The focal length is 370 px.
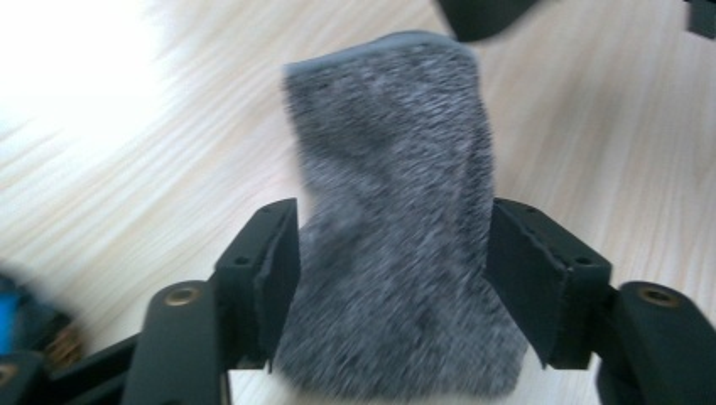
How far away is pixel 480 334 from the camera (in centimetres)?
12.9

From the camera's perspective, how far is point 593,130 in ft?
0.70

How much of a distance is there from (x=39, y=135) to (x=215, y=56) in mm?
93

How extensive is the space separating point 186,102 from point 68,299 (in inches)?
4.11

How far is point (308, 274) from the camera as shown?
0.12m

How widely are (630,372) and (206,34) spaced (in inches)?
9.41

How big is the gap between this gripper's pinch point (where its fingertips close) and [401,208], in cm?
2.4

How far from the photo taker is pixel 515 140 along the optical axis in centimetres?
20.3

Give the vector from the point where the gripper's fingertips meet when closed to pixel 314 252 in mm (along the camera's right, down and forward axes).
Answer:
(-25, 10, 15)

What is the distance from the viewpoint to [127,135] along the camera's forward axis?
176 millimetres

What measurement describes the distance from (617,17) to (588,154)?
146 millimetres

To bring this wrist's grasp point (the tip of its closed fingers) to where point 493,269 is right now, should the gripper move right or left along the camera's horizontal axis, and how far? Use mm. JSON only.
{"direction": "right", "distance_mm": 27}

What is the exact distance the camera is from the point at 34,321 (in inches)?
4.43

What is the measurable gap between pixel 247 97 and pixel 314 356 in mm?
138

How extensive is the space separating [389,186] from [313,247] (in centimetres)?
3.7

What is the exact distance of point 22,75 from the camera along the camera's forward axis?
18.5 centimetres

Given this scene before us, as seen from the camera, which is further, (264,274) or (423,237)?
(423,237)

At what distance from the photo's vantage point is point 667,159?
8.31 inches

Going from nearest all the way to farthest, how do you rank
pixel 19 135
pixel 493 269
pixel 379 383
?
pixel 493 269 → pixel 379 383 → pixel 19 135

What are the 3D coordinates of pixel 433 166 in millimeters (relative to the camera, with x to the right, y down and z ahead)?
(27, -13, 134)

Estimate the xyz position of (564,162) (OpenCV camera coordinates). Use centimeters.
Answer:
(11.3, -2.2, 20.0)

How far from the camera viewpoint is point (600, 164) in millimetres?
203

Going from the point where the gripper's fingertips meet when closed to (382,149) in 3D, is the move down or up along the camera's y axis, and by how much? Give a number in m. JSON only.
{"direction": "up", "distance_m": 0.028}

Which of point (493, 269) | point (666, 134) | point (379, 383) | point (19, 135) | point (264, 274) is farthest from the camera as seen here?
point (666, 134)

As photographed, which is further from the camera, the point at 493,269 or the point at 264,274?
the point at 493,269

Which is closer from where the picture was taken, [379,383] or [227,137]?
[379,383]

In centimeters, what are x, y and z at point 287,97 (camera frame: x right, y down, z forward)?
(-2.9, -4.4, 15.3)
